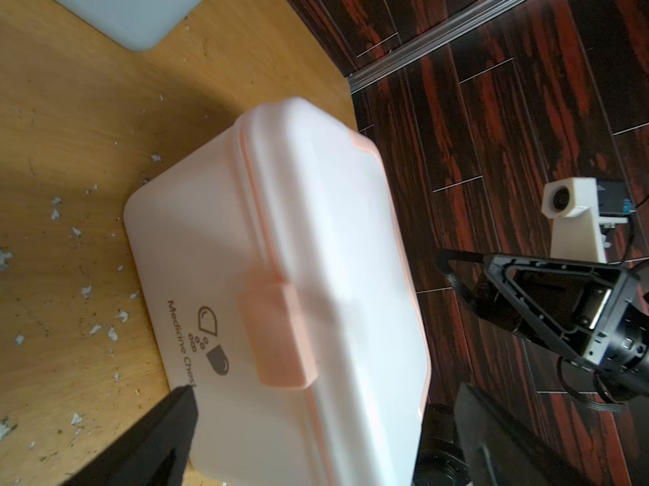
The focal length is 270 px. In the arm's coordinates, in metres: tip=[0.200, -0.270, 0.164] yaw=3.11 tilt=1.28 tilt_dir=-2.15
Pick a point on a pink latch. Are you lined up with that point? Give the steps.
Pink latch: at (277, 335)
Spot straight below the gripper: (97, 400)
Offset right in the image ~ 0.013 m
Offset up in the image ~ 0.025 m
Image right, in the arm's axes = (cos(yaw), sin(yaw)) = (cos(3.11), sin(3.11)) = (-1.000, 0.032)
Image up, in the arm's axes = (-sin(yaw), cos(yaw)) = (-0.032, -1.000)
Move = offset right * image right + offset up * image up = 0.013 * (-1.000, 0.032) + 0.025 * (-0.032, -1.000) = (-0.014, -0.025) m
New position = tip + move = (0.200, -0.270) + (-0.014, -0.025) = (0.186, -0.295) m
Distance to move = sqrt((-0.014)**2 + (-0.025)**2) = 0.029 m
Lined up (within 0.02 m)? 0.029 >= 0.02, so no
